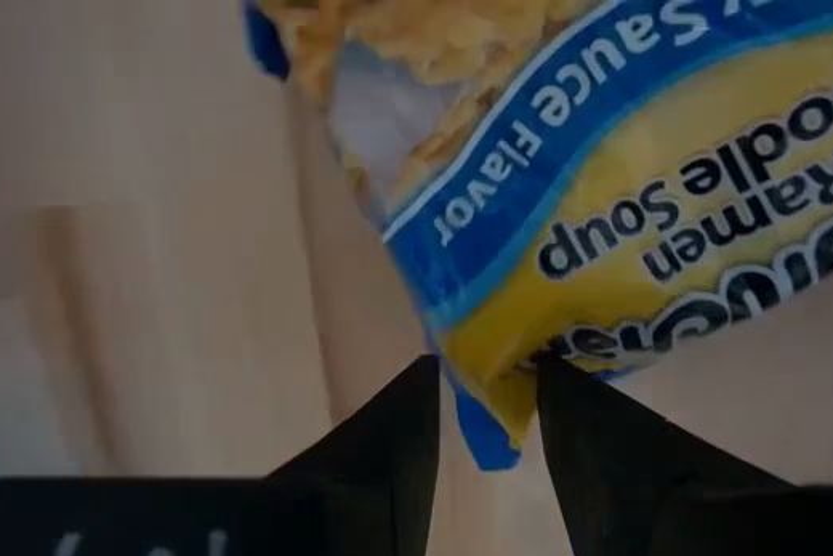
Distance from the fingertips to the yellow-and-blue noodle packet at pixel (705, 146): 59 millimetres.
